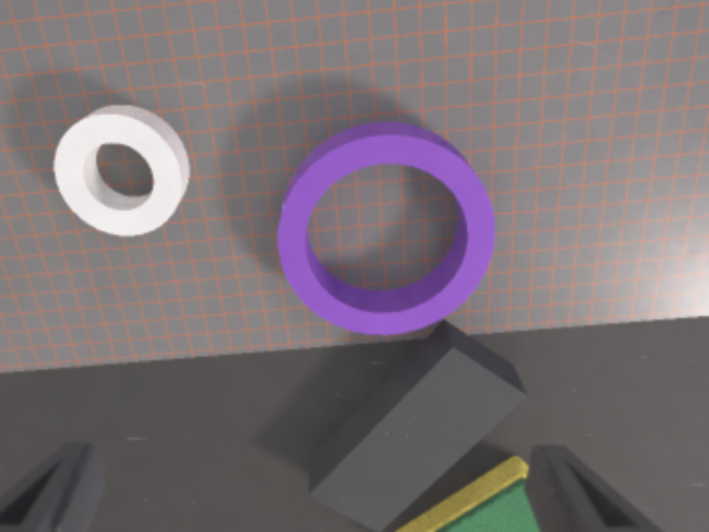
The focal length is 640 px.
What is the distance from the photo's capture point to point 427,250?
0.332 metres

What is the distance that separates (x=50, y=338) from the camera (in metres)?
0.346

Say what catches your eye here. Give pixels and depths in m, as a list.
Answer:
- block (414, 427): 0.346 m

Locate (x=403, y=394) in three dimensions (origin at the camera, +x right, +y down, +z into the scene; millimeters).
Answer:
(25, 69, 340)

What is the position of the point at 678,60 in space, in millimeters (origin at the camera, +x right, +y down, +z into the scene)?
(143, -90, 297)

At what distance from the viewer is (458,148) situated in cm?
31.0

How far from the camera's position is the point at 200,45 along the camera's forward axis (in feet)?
0.934

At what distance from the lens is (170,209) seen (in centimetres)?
29.7

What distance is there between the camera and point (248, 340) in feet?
1.152

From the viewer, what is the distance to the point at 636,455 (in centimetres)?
39.8

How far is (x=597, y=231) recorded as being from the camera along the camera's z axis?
33.1cm
